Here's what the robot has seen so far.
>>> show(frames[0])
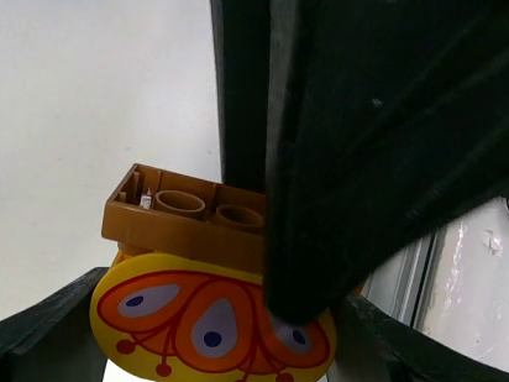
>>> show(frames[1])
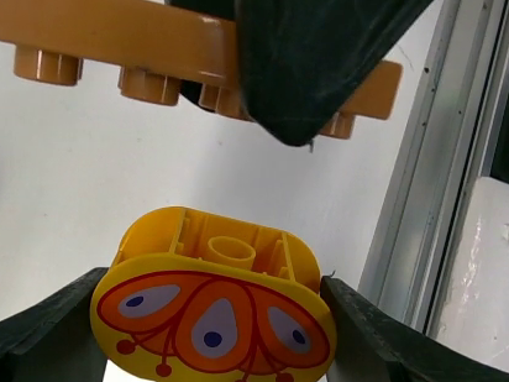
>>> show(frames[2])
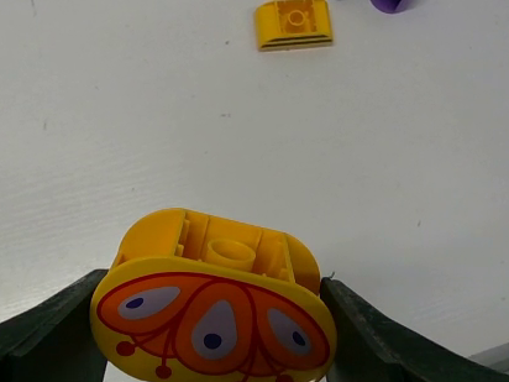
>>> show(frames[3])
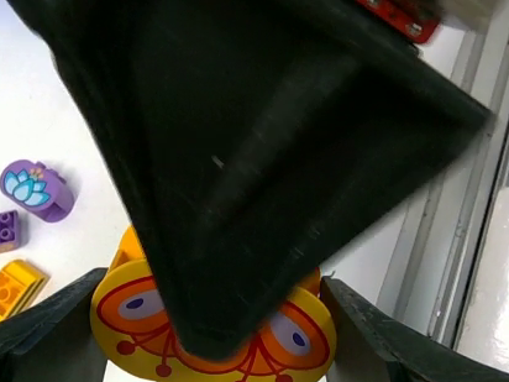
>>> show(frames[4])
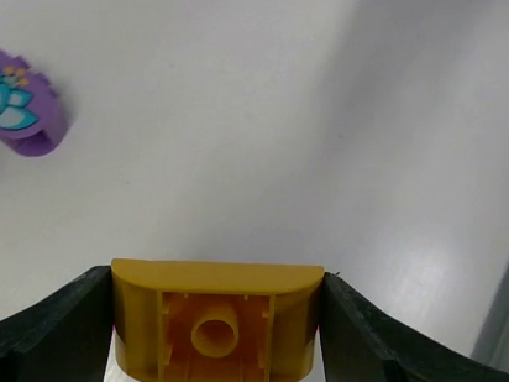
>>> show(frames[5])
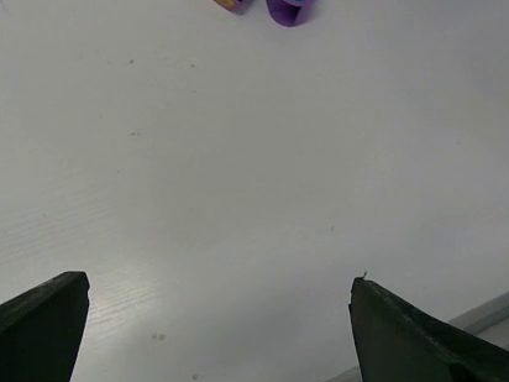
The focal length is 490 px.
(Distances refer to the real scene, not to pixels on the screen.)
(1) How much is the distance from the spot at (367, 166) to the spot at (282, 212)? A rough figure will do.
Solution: 0.09 m
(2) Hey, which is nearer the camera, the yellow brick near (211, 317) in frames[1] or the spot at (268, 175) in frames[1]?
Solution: the yellow brick near (211, 317) in frames[1]
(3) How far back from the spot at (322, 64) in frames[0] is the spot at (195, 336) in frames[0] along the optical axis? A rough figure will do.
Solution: 0.05 m
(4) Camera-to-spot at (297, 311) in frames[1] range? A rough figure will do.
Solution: 0.12 m
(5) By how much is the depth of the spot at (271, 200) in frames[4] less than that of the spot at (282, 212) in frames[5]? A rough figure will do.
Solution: 0.09 m
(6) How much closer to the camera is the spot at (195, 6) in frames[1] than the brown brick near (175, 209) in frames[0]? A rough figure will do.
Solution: 0.02 m
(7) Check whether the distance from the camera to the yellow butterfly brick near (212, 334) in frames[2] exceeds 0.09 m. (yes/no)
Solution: yes
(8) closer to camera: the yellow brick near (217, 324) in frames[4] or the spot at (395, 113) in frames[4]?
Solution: the yellow brick near (217, 324) in frames[4]
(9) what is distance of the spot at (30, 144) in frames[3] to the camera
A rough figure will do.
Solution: 0.48 m
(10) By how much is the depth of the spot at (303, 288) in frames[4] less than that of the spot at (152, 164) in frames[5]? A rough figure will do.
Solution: 0.26 m
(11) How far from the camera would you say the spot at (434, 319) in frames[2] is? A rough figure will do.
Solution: 0.38 m
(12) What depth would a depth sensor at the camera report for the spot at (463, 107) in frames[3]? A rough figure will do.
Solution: 0.07 m
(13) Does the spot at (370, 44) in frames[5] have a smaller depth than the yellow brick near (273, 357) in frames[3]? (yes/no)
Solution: no
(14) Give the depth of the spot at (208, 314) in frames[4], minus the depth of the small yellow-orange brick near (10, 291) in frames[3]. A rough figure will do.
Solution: -0.27 m
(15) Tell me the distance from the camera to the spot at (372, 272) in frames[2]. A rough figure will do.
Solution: 0.38 m
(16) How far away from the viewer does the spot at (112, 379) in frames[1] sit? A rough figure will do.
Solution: 0.32 m
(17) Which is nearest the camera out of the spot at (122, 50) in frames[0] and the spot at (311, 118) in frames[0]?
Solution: the spot at (311, 118) in frames[0]
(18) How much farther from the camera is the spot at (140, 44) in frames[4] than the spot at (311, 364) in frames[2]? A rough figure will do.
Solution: 0.20 m
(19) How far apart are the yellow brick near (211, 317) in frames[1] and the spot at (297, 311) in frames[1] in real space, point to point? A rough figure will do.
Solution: 0.02 m
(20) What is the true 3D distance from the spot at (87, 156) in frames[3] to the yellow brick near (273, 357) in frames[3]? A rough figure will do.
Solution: 0.39 m
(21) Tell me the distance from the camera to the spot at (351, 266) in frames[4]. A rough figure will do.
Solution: 0.30 m
